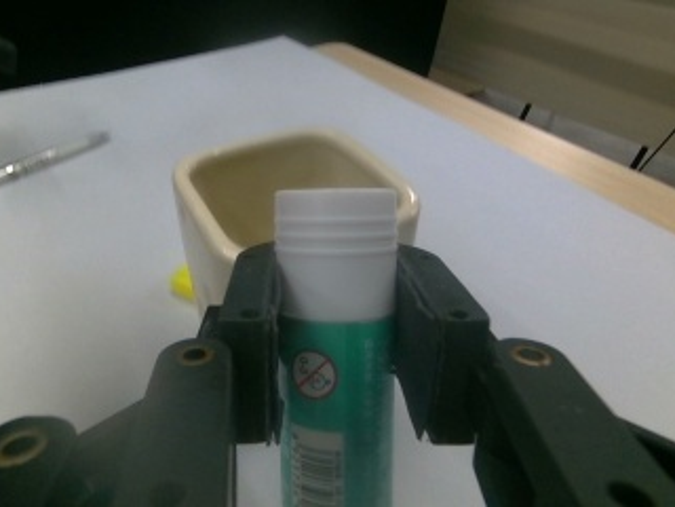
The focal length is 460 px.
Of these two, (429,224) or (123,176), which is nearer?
(429,224)

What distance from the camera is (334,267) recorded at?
3.54 inches

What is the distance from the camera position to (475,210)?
35.1 centimetres

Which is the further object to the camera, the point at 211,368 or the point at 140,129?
the point at 140,129

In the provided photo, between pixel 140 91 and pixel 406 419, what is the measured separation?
45.8 centimetres

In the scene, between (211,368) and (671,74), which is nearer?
(211,368)

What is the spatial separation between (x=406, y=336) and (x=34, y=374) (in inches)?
8.71

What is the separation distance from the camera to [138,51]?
72.4 cm

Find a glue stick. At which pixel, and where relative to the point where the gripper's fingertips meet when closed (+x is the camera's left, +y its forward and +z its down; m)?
(336,349), offset (-0.002, -0.022, 0.012)

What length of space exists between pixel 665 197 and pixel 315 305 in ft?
1.42

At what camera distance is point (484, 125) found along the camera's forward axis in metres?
0.51

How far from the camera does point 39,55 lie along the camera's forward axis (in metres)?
0.63

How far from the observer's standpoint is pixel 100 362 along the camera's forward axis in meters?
0.23

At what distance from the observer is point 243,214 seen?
0.22 metres

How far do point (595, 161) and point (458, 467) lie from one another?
366 mm

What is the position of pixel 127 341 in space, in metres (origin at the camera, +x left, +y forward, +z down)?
(0.116, 0.242, 0.048)

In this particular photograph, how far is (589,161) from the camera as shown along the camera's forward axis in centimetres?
45.9

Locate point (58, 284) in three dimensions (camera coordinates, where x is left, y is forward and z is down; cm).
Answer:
(17.6, 27.2, 1.9)
